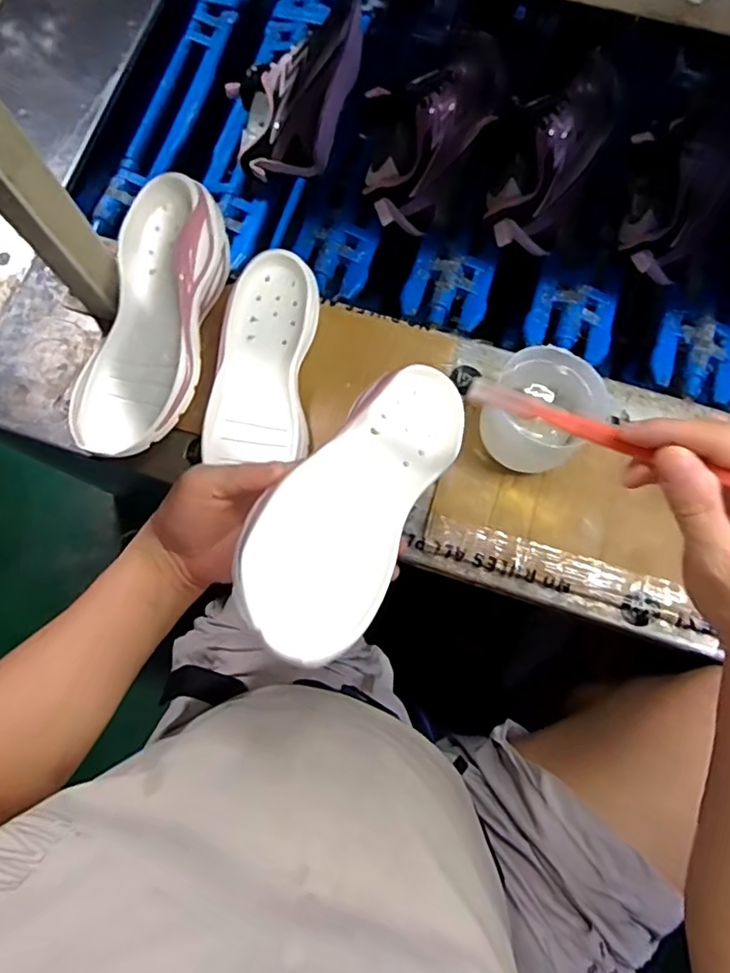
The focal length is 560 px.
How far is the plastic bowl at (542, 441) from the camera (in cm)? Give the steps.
Endpoints: (480, 410), (611, 410)
True span: about 11.9 cm
Apparent span = 611 - 480 = 131 px
Distance from the camera = focal length * true span / apparent span = 560 * 11.9 / 131 = 50.9 cm
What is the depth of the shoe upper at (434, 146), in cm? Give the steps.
Endpoints: (490, 34), (379, 221)
True span: about 24.4 cm
Apparent span = sqrt((490 - 379)^2 + (221 - 34)^2) = 217 px
Distance from the camera = focal length * true span / apparent span = 560 * 24.4 / 217 = 63.0 cm
